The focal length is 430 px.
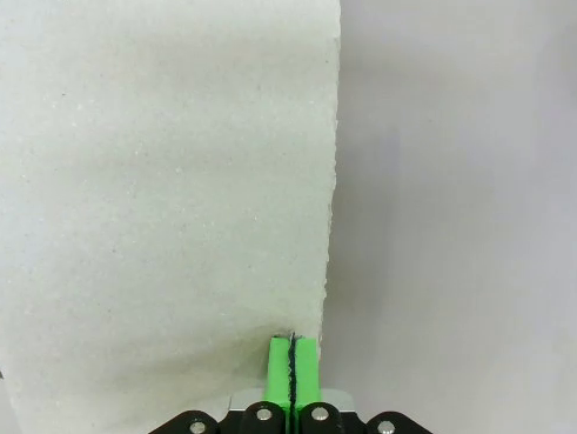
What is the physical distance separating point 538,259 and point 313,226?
0.17 m

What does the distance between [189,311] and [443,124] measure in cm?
15.2

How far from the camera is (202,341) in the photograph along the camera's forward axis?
13.6 cm

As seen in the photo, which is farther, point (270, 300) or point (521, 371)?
point (521, 371)

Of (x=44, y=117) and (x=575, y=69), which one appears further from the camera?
(x=575, y=69)

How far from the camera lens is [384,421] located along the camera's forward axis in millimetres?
96

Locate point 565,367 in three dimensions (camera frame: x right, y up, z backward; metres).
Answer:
(0.193, -0.099, -0.237)

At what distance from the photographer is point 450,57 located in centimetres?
19.6

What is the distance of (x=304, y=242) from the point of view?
0.13m

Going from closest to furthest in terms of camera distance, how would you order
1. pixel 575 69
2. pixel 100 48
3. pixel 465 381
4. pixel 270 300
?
pixel 100 48 < pixel 270 300 < pixel 575 69 < pixel 465 381

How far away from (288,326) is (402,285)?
10.0 centimetres

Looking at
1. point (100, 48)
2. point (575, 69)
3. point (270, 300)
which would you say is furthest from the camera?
point (575, 69)

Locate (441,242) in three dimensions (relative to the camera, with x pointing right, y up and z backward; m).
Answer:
(0.081, -0.013, -0.216)

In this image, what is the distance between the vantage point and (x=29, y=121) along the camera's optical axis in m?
0.10

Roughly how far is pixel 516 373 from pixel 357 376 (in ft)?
0.36

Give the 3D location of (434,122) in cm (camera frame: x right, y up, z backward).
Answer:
(7.3, 4.8, -20.3)

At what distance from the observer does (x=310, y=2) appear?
0.11 meters

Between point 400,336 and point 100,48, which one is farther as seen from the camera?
point 400,336

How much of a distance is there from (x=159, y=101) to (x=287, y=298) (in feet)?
0.24

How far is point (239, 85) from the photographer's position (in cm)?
11.6

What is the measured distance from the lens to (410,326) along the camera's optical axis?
8.89 inches

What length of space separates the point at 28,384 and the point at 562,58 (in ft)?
0.98

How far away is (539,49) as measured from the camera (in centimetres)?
19.4
